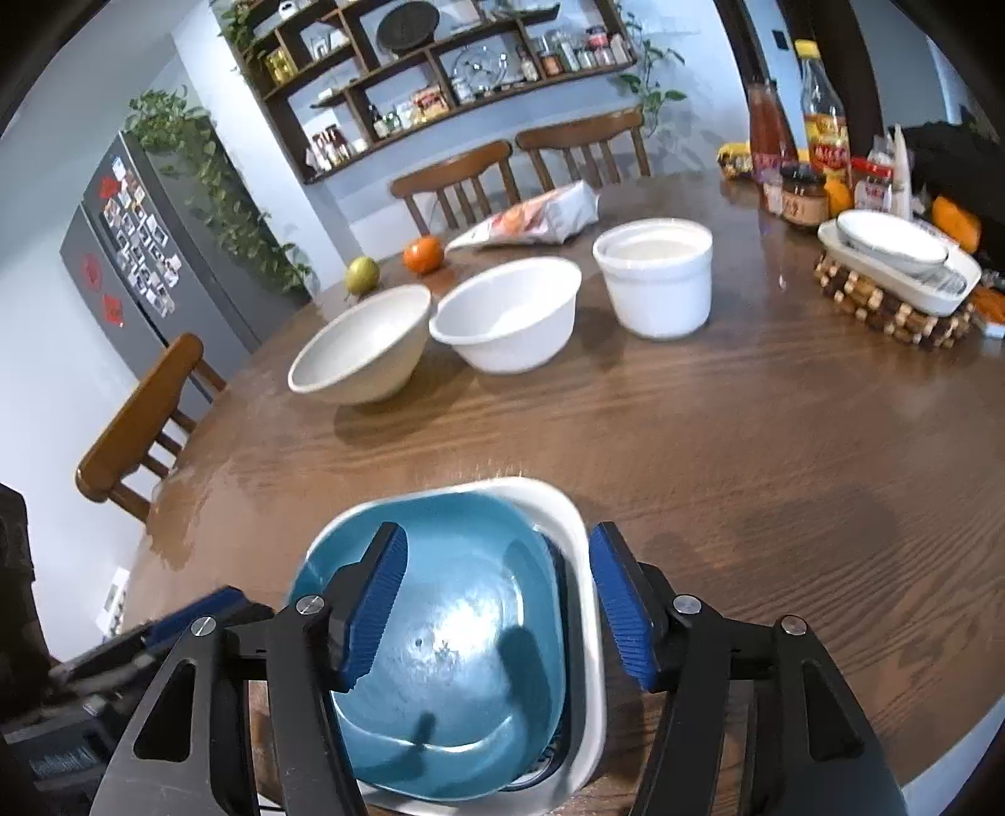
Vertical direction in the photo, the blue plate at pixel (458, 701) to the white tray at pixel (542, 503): up.
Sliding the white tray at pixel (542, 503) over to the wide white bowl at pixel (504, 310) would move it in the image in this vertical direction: up.
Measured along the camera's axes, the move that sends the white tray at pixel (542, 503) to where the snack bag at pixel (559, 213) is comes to 5.3cm to the right, 28.1cm up and 24.0cm forward.
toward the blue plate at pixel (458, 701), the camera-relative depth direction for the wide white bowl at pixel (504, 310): closer
